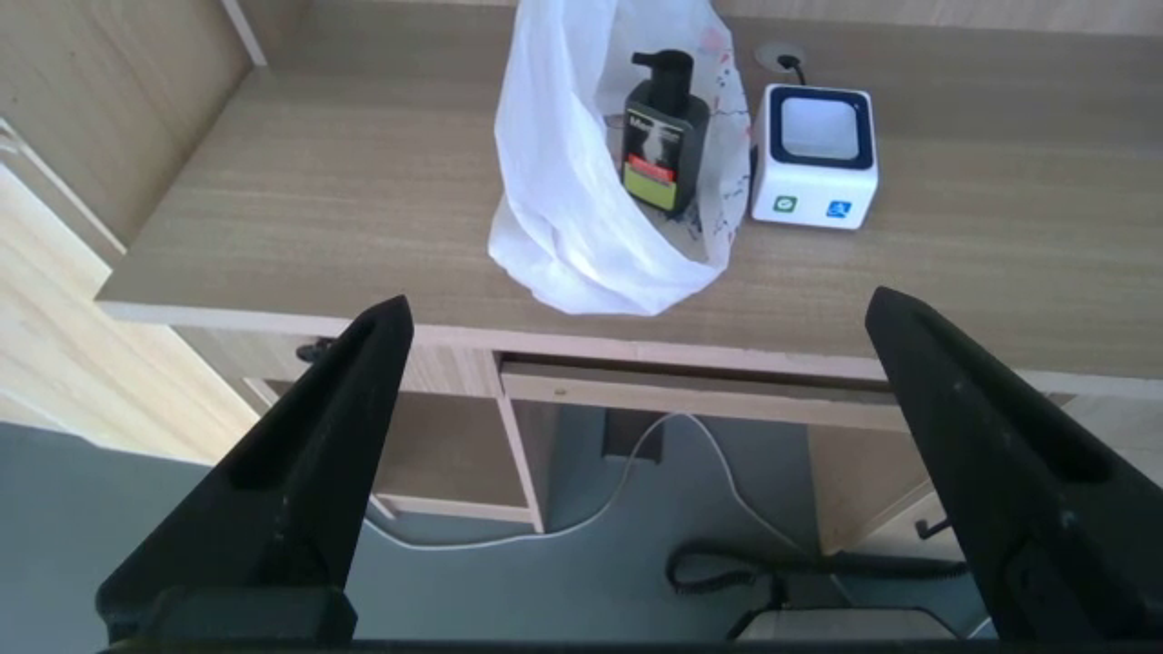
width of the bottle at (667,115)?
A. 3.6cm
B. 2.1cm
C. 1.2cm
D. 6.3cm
D. 6.3cm
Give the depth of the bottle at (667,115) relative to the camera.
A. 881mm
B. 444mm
B. 444mm
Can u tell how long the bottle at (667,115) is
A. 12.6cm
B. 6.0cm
A. 12.6cm
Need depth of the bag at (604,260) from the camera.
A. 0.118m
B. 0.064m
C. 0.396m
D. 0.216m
C. 0.396m
